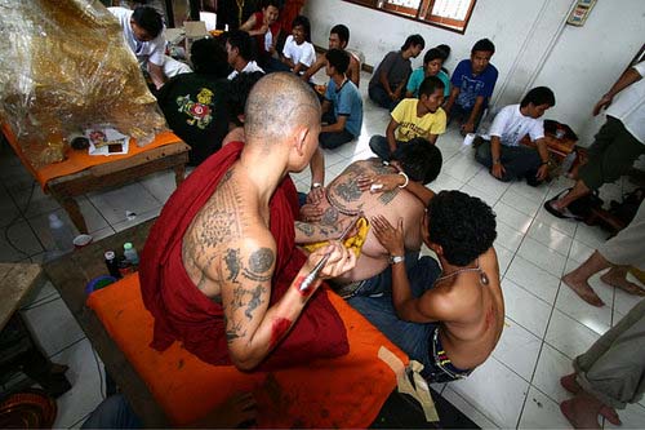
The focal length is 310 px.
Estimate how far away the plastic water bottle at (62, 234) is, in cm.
232.8
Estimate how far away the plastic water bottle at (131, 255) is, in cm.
165.1
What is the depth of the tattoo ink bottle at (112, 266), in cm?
160.7
